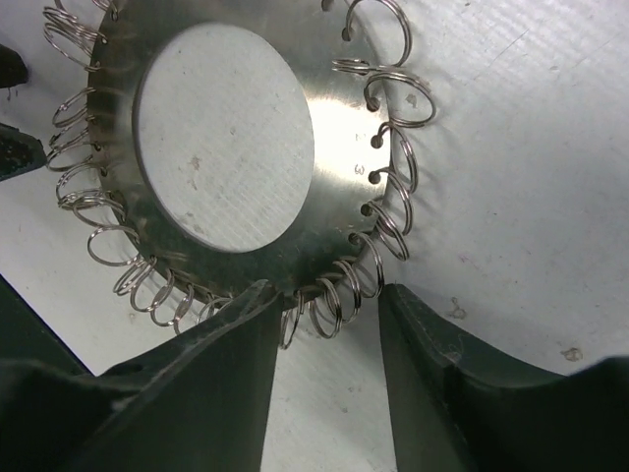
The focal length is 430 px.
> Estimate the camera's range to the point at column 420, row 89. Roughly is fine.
About 13 cm from the camera.
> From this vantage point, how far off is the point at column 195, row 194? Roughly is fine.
Estimated at 18 cm.
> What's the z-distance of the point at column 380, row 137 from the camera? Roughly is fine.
Looks like 14 cm.
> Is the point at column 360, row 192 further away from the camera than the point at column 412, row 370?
yep
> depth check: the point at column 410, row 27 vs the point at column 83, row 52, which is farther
The point at column 83, row 52 is the more distant one.
